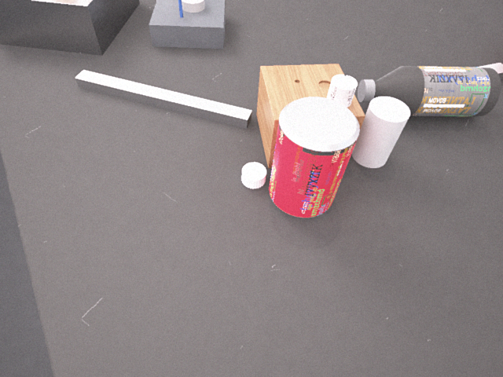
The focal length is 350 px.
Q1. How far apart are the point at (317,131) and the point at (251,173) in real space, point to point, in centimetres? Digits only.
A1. 11.4

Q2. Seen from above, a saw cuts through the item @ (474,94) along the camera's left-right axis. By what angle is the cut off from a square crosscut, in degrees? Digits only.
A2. 83

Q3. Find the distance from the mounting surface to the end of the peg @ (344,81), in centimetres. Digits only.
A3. 2.4

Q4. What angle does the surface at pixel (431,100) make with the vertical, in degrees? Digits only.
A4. 15

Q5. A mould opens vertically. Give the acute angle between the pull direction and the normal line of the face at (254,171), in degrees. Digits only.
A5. 0

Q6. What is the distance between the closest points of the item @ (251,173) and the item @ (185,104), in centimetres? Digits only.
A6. 7.5

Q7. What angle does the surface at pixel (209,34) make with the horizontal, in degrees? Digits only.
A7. 90

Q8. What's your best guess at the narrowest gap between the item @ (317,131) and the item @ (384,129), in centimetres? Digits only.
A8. 5.5

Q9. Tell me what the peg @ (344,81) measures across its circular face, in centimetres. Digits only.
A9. 2.7

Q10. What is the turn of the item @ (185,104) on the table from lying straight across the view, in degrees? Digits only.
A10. 17

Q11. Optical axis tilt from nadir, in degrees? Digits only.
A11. 39

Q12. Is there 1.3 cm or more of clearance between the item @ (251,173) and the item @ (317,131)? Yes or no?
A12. No

